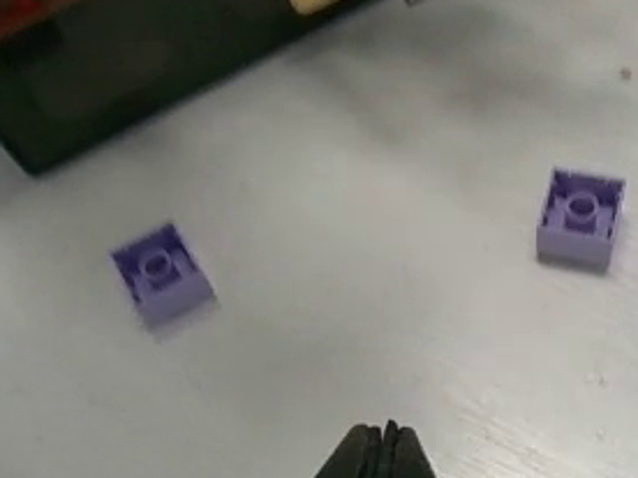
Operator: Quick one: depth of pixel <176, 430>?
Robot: Close to 37.5 cm.
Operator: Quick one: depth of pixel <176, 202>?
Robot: Close to 43.7 cm.
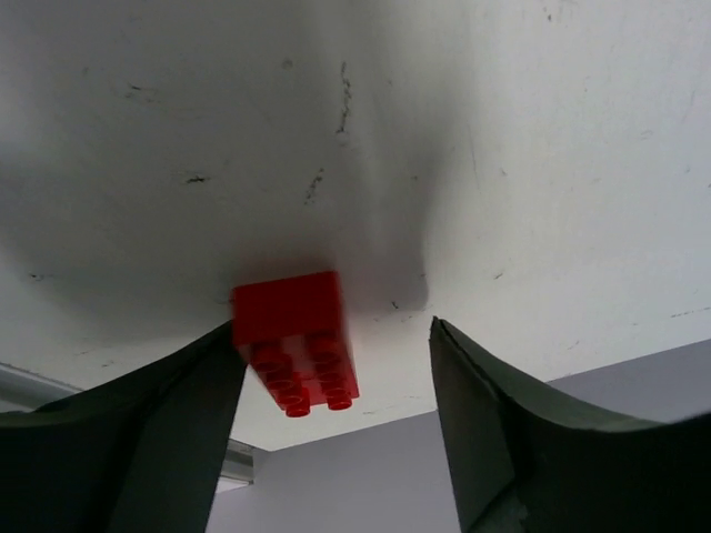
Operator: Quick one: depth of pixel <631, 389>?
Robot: Close to 29.1 cm.
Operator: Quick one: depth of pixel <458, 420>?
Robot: Close to 10.6 cm.
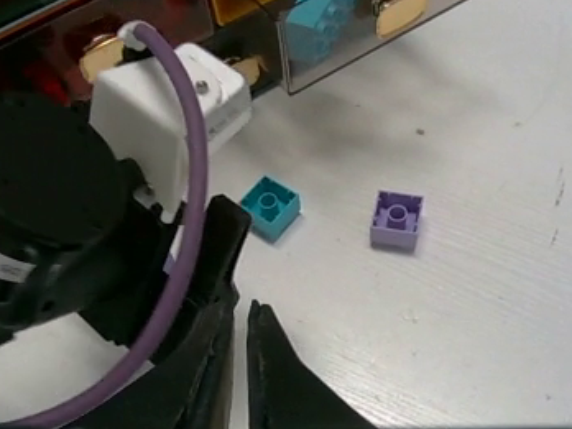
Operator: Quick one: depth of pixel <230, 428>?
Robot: Close to 39.1 cm.
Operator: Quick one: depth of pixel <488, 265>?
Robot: Close to 43.5 cm.
